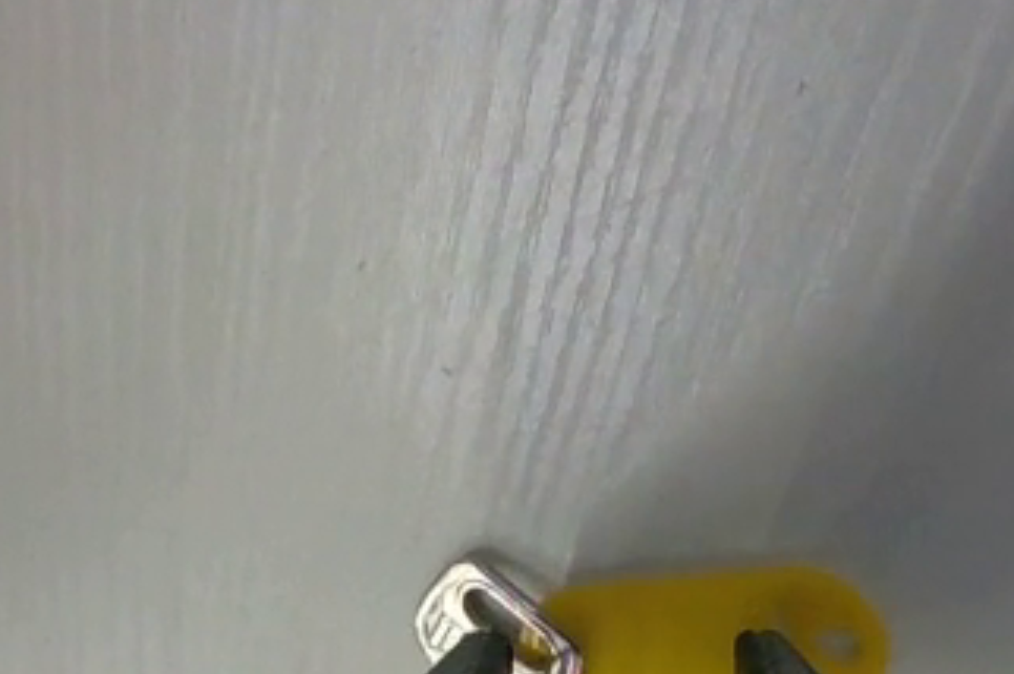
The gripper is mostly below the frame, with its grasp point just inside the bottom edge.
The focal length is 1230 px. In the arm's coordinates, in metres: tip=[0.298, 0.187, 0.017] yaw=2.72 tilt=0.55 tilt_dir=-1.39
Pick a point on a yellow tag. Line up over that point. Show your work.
Yellow tag: at (656, 637)
Spot straight below the gripper: (645, 621)
Offset right in the image: about 0.001 m
Offset up in the image: about -0.003 m
Image right, in the arm's axes = (cos(yaw), sin(yaw)) = (cos(2.72), sin(2.72)) = (-0.912, 0.409)
Image up, in the arm's axes = (-sin(yaw), cos(yaw)) = (-0.409, -0.912)
Move = offset right * image right + offset up * image up = 0.001 * (-0.912, 0.409) + (-0.003) * (-0.409, -0.912) = (0.000, 0.003) m
Goal = tip + move = (0.298, 0.187) + (0.000, 0.003) = (0.298, 0.190) m
Distance to move = sqrt(0.000^2 + 0.003^2) = 0.003 m
Lined up before the move (within 0.02 m)? 0.003 < 0.02, so yes
